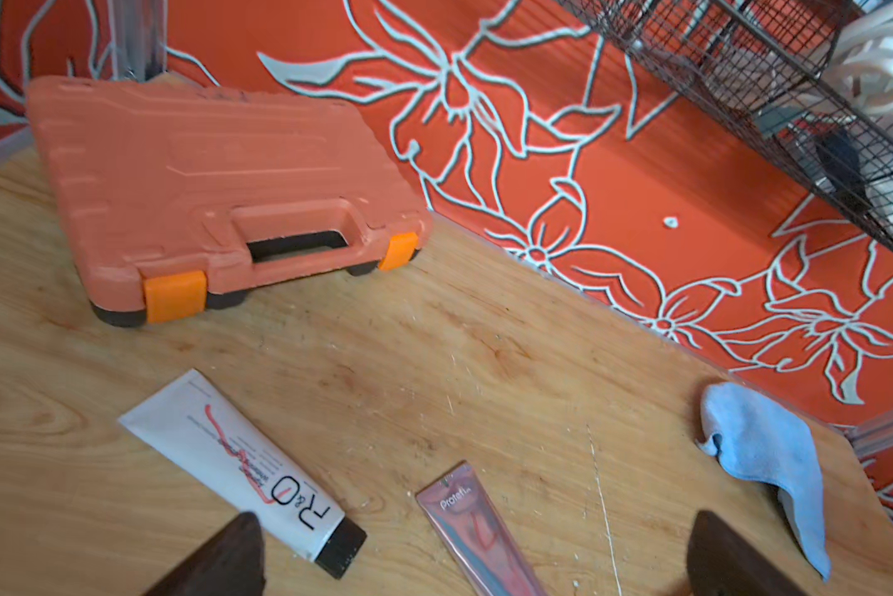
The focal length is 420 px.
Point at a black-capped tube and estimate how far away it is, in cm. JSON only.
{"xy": [248, 468], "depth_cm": 25.7}
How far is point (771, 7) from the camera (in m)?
0.370
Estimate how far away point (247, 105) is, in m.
0.392
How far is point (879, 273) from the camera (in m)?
0.559
